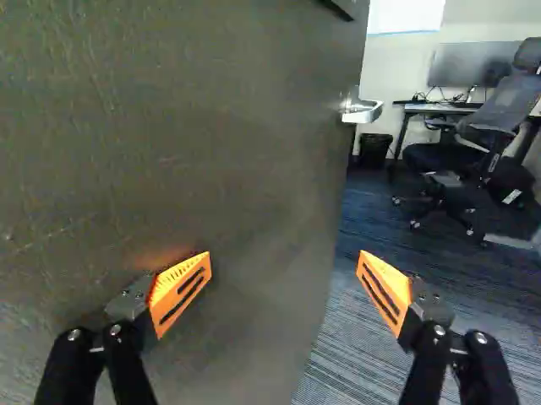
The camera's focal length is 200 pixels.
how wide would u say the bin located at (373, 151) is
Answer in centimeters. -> 32.3 centimeters.
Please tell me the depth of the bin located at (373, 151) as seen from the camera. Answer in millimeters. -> 2522 millimeters.
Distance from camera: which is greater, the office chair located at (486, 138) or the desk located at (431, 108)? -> The desk.
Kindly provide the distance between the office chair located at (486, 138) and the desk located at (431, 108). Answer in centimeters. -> 79.3 centimeters.
